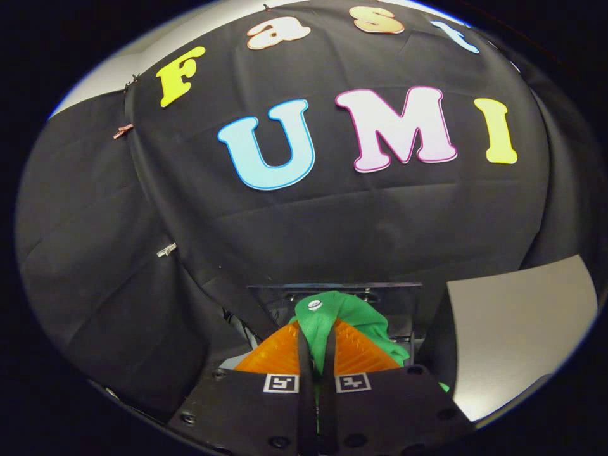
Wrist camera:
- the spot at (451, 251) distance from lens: 598 mm.
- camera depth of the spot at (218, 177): 666 mm.
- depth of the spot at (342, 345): 98 mm.
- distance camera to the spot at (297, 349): 97 mm.
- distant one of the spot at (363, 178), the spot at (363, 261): The spot at (363, 261).
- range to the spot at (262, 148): 591 mm.
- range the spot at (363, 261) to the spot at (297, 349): 636 mm.
